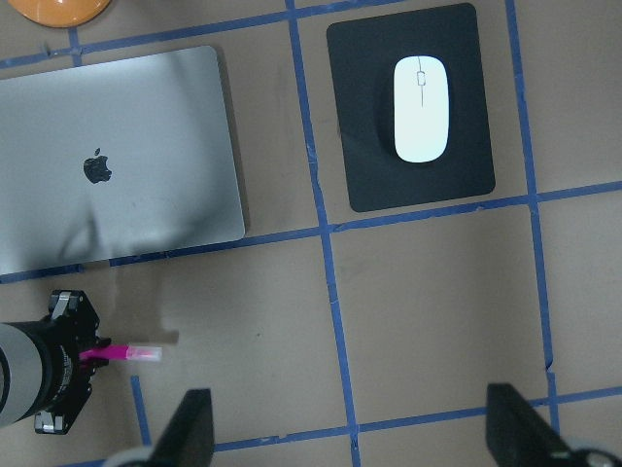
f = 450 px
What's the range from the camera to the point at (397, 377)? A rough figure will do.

52 cm

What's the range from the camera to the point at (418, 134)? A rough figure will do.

48 cm

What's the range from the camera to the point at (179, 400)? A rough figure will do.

53 cm

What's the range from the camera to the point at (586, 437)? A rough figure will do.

53 cm

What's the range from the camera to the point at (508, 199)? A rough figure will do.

50 cm

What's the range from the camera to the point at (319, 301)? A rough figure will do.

52 cm

